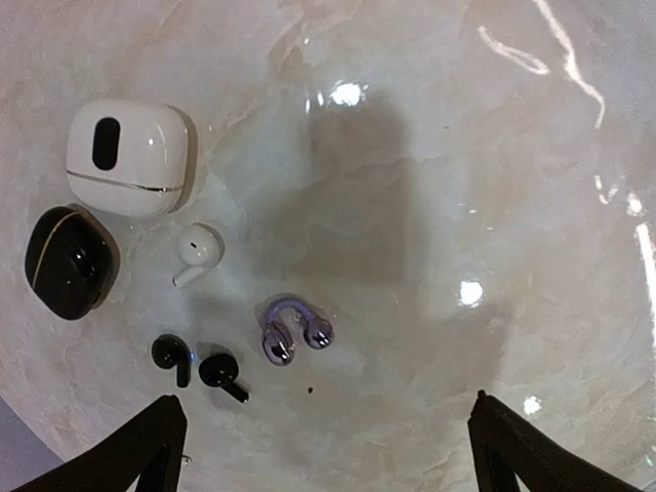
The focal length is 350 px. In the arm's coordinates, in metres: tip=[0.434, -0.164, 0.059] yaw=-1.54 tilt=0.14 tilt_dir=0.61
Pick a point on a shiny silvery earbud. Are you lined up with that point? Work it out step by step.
Shiny silvery earbud: at (279, 345)
Spot straight below the gripper: (335, 329)
Offset right in the image: about -0.023 m
Offset up in the image: about -0.005 m
Image right, in the arm's axes = (cos(yaw), sin(yaw)) = (cos(-1.54), sin(-1.54)) = (0.031, -1.000)
Image up, in the arm's axes = (-sin(yaw), cos(yaw)) = (1.000, 0.031)
Move = offset right * image right + offset up * image up = -0.023 * (0.031, -1.000) + (-0.005) * (1.000, 0.031) = (-0.006, 0.023) m
New position = tip + move = (0.434, -0.164) + (-0.006, 0.023) = (0.428, -0.141) m
Distance to move = sqrt((-0.006)^2 + 0.023^2) = 0.024 m
Lined up (within 0.02 m)? 0.024 >= 0.02, so no
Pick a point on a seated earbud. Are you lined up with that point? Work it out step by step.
Seated earbud: at (219, 369)
Spot straight below the gripper: (335, 329)
Offset right in the image: about -0.053 m
Offset up in the image: about -0.023 m
Image right, in the arm's axes = (cos(yaw), sin(yaw)) = (cos(-1.54), sin(-1.54)) = (0.031, -1.000)
Image up, in the arm's axes = (-sin(yaw), cos(yaw)) = (1.000, 0.031)
Move = offset right * image right + offset up * image up = -0.053 * (0.031, -1.000) + (-0.023) * (1.000, 0.031) = (-0.025, 0.052) m
New position = tip + move = (0.434, -0.164) + (-0.025, 0.052) = (0.409, -0.112) m
Distance to move = sqrt((-0.025)^2 + 0.052^2) = 0.058 m
Lined up (within 0.02 m)? 0.058 >= 0.02, so no
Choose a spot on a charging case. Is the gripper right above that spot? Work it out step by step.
Charging case: at (126, 151)
Spot straight below the gripper: (335, 329)
Offset right in the image: about -0.072 m
Offset up in the image: about 0.075 m
Image right, in the arm's axes = (cos(yaw), sin(yaw)) = (cos(-1.54), sin(-1.54)) = (0.031, -1.000)
Image up, in the arm's axes = (-sin(yaw), cos(yaw)) = (1.000, 0.031)
Move = offset right * image right + offset up * image up = -0.072 * (0.031, -1.000) + 0.075 * (1.000, 0.031) = (0.073, 0.074) m
New position = tip + move = (0.434, -0.164) + (0.073, 0.074) = (0.507, -0.090) m
Distance to move = sqrt(0.073^2 + 0.074^2) = 0.104 m
Lined up (within 0.02 m)? 0.104 >= 0.02, so no
